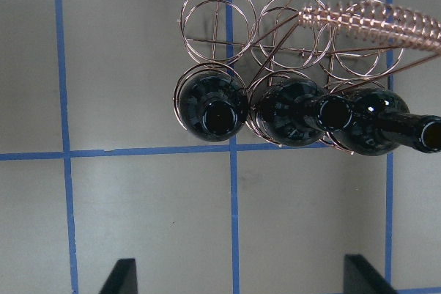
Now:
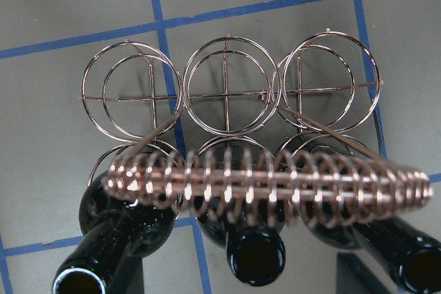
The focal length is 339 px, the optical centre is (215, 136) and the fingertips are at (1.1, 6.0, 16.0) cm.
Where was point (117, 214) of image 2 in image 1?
[215, 96]
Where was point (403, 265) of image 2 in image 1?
[421, 134]
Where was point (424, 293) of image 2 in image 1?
[432, 151]
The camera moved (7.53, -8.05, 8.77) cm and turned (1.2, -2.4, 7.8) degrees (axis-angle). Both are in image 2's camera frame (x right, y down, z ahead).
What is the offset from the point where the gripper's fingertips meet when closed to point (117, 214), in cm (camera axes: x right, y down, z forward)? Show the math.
Match in image 1: (215, 96)
Lens distortion: small
Without the rotation = (215, 96) rotated by (-1.2, 2.4, -7.8) degrees = (224, 103)
Shift in y = 103 − 214 = -111 px
Pixels from centre = 103 − 136 = -33 px
Depth = (focal length × move down − pixels from centre × move ahead) / shift = (339 × (-8.05) − (-33) × 8.77) / (-111) = (-2728.95 − (-289.41)) / (-111) = -2439.54 / (-111) = 22.0 cm
Right of the camera = (x − centre x) × depth / focal length = (117 − 215) × 22.0 / 339 = -6.4 cm
Down from the camera = (y − centre y) × depth / focal length = (214 − 136) × 22.0 / 339 = 5.1 cm
Offset = (right, down, depth) − fingertips = (-6.4, 5.1, 22.0) − (1.1, 6.0, 16.0) = (-7.5, -0.9, 6.0) cm
Between the fingers? no
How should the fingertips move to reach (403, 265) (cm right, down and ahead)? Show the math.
Match in image 1: (421, 134)
Lens distortion: small
Without the rotation = (421, 134) rotated by (-1.2, 2.4, -7.8) degrees = (439, 111)
Shift in y = 111 − 265 = -154 px
Pixels from centre = 111 − 136 = -25 px
Depth = (focal length × move down − pixels from centre × move ahead) / shift = (339 × (-8.05) − (-25) × 8.77) / (-154) = (-2728.95 − (-219.25)) / (-154) = -2509.7 / (-154) = 16.3 cm
Right of the camera = (x − centre x) × depth / focal length = (403 − 215) × 16.3 / 339 = 9.0 cm
Down from the camera = (y − centre y) × depth / focal length = (265 − 136) × 16.3 / 339 = 6.2 cm
Offset = (right, down, depth) − fingertips = (9.0, 6.2, 16.3) − (1.1, 6.0, 16.0) = (7.9, 0.2, 0.3) cm
Between the fingers? no
